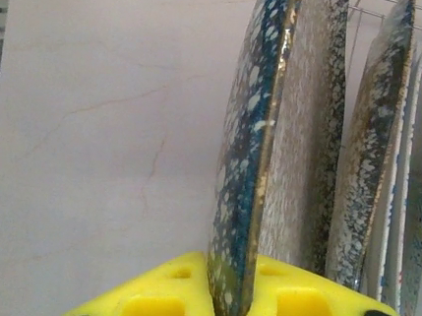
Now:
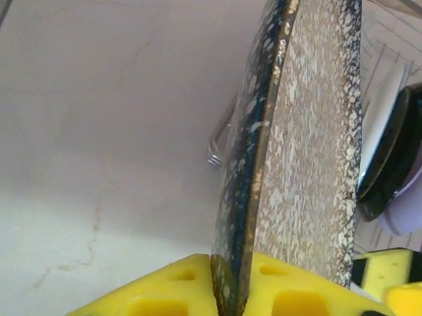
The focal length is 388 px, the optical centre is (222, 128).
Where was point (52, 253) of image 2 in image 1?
out of view
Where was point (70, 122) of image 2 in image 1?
[98, 279]
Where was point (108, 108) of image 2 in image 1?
[139, 246]
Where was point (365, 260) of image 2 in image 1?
out of view
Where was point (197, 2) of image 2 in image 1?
[210, 64]
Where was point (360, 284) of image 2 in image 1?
out of view
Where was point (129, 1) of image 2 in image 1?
[127, 92]
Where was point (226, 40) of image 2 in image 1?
hidden
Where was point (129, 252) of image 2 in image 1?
out of view
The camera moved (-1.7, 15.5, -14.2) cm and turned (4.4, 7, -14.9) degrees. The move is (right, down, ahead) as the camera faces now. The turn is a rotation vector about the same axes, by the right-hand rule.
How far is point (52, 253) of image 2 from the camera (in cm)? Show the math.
In image 1: out of view, so can't triangulate
Estimated depth ≈ 46.6 cm
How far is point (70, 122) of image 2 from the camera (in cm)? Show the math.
In image 1: (98, 279)
Lens distortion: small
With the camera's turn undone = (98, 279) rotated by (-4.4, -7, 14.9) degrees = (-4, 276)
Disparity in y = 276 - 122 = 154 px
Pixels from centre = 276 - 128 = 148 px
Depth = (focal length × move down - pixels from centre × move ahead) / disparity = (388 × 15.5 - 148 × (-14.2)) / 154 = (6014 - (-2101.6)) / 154 = 8115.6 / 154 = 52.7 cm
